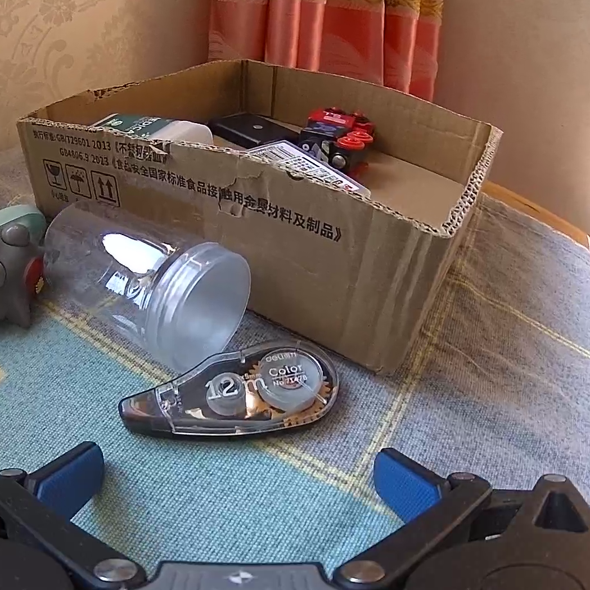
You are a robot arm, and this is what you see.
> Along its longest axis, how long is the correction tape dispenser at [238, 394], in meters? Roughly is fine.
0.09 m
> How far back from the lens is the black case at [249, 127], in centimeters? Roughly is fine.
32 cm
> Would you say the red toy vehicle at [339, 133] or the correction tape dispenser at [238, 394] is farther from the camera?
the red toy vehicle
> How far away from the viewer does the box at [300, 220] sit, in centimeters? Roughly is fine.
15 cm
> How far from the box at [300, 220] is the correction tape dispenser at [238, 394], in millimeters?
70 mm
